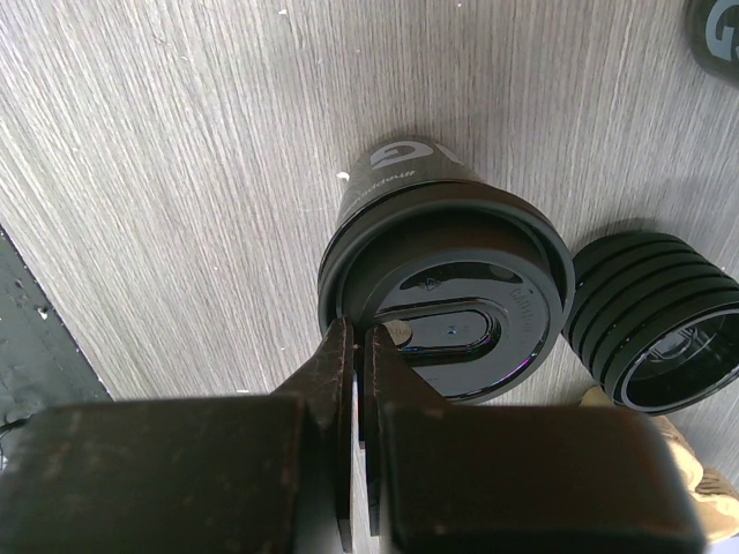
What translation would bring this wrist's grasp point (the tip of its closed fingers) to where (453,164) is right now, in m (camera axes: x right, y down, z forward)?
(0.034, -0.061, 0.024)

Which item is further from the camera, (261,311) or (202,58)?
(261,311)

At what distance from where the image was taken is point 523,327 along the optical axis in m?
0.151

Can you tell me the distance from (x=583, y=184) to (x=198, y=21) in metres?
0.215

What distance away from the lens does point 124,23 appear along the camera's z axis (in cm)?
19.6

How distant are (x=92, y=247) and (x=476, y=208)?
0.749 feet

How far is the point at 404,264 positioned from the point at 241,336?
204 millimetres

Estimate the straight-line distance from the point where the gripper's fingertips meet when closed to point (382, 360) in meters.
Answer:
0.045

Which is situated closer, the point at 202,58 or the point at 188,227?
the point at 202,58

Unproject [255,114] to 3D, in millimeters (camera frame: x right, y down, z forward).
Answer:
(-57, -80, 222)

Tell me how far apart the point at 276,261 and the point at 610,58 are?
0.676 ft

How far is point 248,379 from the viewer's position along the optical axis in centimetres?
33.0

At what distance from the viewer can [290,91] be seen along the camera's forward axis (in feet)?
0.712

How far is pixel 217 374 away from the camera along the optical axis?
32.5 centimetres

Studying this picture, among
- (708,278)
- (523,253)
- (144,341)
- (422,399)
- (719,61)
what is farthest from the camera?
(144,341)

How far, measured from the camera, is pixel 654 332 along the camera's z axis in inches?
8.68

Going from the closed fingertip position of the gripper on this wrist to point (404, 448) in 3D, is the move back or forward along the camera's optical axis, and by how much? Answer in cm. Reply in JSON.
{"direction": "back", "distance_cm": 10.8}

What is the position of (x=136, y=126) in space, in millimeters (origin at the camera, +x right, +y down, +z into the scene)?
(-116, -74, 221)

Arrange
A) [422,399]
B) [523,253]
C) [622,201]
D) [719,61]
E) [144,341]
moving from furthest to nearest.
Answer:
[144,341] > [622,201] > [719,61] > [523,253] > [422,399]

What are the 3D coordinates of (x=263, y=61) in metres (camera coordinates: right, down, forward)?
(-0.050, -0.100, 0.208)

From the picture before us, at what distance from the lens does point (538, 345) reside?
159mm

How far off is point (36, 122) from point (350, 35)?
0.516 feet

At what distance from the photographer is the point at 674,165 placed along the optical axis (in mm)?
253

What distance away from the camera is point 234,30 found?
0.657 ft

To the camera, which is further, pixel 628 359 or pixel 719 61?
pixel 628 359

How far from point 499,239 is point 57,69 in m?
0.212

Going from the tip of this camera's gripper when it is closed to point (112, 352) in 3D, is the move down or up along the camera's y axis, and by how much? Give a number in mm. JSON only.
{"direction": "down", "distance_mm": 34}
